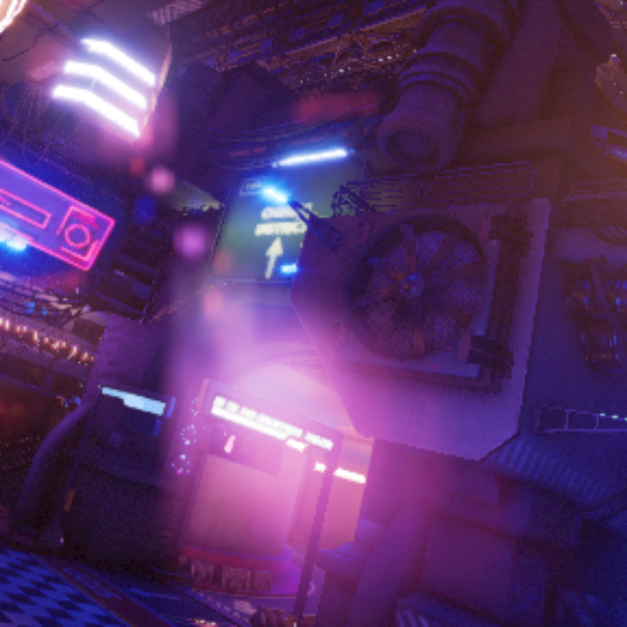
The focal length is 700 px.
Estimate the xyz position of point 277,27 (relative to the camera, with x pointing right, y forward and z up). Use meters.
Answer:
(-3.22, 61.16, 26.18)

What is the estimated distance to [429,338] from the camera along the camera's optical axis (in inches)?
695

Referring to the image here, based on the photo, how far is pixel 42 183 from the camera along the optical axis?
27.8m

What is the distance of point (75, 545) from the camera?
30459 mm

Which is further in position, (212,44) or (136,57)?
(212,44)

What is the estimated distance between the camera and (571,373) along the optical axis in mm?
18383

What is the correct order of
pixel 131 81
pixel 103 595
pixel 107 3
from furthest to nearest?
pixel 131 81 > pixel 103 595 > pixel 107 3

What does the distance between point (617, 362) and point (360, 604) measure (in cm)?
928

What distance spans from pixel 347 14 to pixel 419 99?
37343 millimetres

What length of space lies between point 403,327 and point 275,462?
4772mm

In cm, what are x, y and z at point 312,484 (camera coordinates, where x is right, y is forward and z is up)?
(-87, 7966, -1772)

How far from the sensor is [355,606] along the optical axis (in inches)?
828

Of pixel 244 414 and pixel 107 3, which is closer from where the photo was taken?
pixel 107 3

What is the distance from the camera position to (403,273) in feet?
60.5

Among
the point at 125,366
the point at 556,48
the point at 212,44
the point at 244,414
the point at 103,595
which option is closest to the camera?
the point at 244,414

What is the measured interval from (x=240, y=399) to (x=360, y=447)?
185 feet

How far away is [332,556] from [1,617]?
9.84 meters

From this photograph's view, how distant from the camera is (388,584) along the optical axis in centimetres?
2099

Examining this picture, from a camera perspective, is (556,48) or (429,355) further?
(556,48)

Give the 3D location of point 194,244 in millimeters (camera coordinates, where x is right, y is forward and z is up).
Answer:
(-5950, 34036, 3445)

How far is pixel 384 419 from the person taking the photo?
18303 millimetres

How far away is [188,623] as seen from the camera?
88.3 feet

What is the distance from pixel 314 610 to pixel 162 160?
82.3ft
